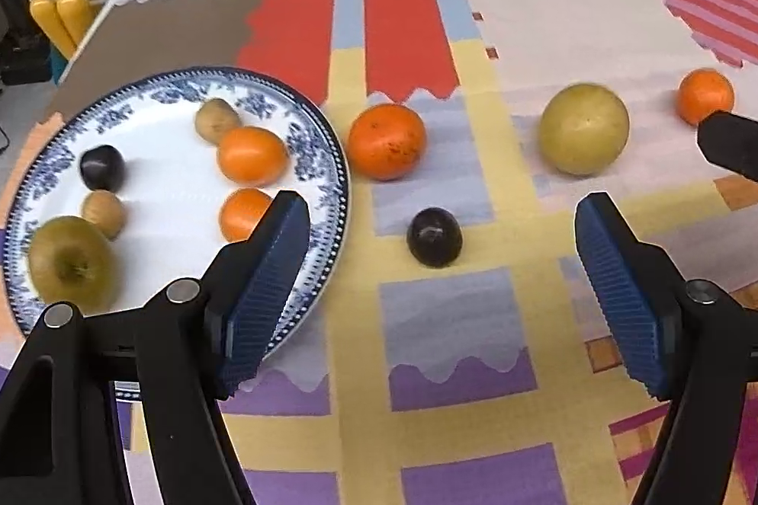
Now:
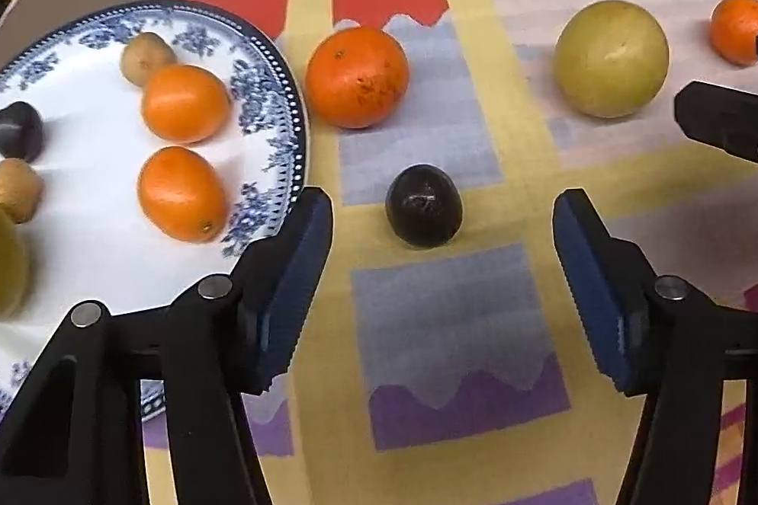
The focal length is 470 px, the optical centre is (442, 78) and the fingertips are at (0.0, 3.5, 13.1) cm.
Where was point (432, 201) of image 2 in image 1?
[440, 233]
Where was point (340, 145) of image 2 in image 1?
[373, 191]
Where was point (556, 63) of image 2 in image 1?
[540, 132]
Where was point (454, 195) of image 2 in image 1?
[457, 229]
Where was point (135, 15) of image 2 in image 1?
[200, 79]
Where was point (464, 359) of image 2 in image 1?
[460, 348]
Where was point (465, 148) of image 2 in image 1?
[468, 196]
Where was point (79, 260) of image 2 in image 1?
[162, 272]
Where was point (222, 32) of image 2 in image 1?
[277, 99]
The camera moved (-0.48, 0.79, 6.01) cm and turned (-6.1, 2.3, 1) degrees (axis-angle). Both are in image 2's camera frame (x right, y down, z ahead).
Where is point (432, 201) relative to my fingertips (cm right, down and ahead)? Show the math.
Match in image 1: (440, 233)
Lens distortion: too large to triangulate
Estimated depth ≈ 14.4 cm
Right of the camera = (x - centre x) * depth / focal length = (432 - 442) * 14.4 / 470 = -0.3 cm
Down from the camera = (y - centre y) * depth / focal length = (201 - 78) * 14.4 / 470 = 3.8 cm
Offset = (right, down, depth) - fingertips = (-0.3, 3.8, 14.4) - (0.0, 3.5, 13.1) = (-0.3, 0.3, 1.3) cm
If I closed now, would that point be between the fingertips? maybe
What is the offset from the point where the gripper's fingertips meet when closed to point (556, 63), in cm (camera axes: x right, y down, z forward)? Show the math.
Match in image 1: (540, 132)
Lens distortion: small
With the camera's turn undone = (540, 132) rotated by (6.1, -2.3, -1) degrees = (520, 80)
Disparity in x = 520 - 556 = -36 px
Pixels from centre = 520 - 442 = 78 px
Depth = (focal length * move right - pixels from centre * move ahead) / disparity = (470 * (-0.48) - 78 * 6.01) / (-36) = (-225.6 - 468.78) / (-36) = -694.38 / (-36) = 19.3 cm
Right of the camera = (x - centre x) * depth / focal length = (556 - 442) * 19.3 / 470 = 4.7 cm
Down from the camera = (y - centre y) * depth / focal length = (63 - 78) * 19.3 / 470 = -0.6 cm
Offset = (right, down, depth) - fingertips = (4.7, -0.6, 19.3) - (0.0, 3.5, 13.1) = (4.7, -4.1, 6.2) cm
If I closed now, would that point be between the fingertips? no
